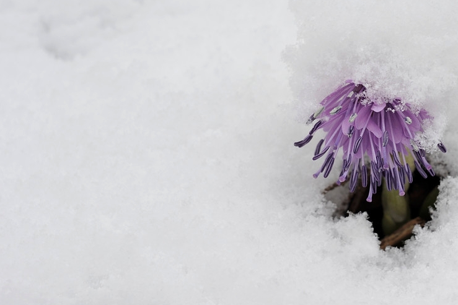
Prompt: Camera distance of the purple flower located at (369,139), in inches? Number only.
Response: 7.8

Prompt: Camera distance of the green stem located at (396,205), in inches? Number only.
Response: 9.1

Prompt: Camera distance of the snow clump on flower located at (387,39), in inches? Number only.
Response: 7.5

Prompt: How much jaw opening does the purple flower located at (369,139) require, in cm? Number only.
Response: 3.9

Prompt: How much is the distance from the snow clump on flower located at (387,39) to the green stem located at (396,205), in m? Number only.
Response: 0.068

